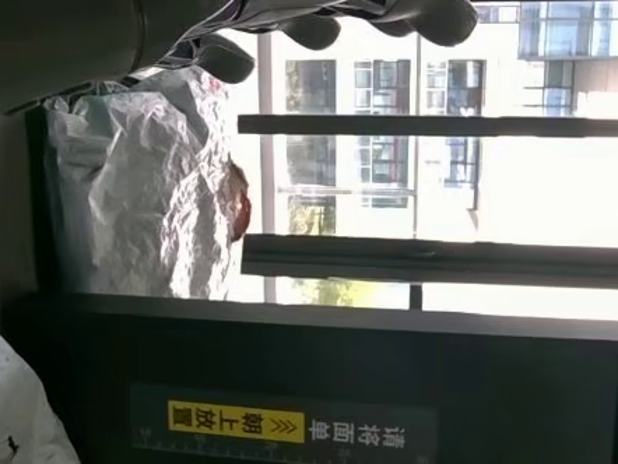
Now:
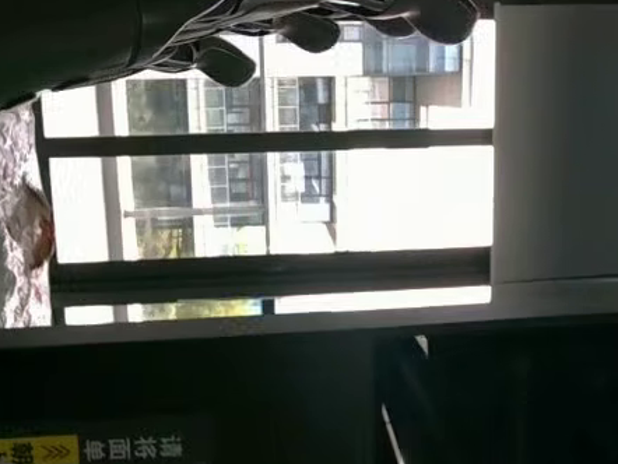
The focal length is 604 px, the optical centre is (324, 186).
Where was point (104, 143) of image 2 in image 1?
[264, 121]
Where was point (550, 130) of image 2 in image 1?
out of view
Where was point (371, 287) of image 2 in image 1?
[524, 281]
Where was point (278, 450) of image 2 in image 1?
[505, 456]
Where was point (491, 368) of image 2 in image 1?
out of view
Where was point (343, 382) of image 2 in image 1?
[582, 394]
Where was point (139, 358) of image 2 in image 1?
[368, 345]
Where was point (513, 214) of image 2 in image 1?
out of view
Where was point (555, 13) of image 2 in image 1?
out of view
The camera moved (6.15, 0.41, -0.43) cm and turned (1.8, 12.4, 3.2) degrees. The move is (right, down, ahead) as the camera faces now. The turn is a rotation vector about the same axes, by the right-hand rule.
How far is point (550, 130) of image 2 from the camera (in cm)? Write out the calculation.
In image 1: out of view, so can't triangulate
Depth by eye ≈ 153.3 cm
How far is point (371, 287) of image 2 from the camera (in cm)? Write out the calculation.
In image 1: (524, 281)
Lens distortion: small
With the camera's turn undone = (524, 281) rotated by (-1.8, -12.4, -3.2) degrees = (393, 288)
Parallax in x = 393 - 371 = 22 px
Pixels from centre = 393 - 324 = 69 px
Depth = (focal length * move right - pixels from centre * move ahead) / parallax = (604 * 6.15 - 69 * (-0.43)) / 22 = (3714.6 - (-29.67)) / 22 = 3744.27 / 22 = 170.2 cm
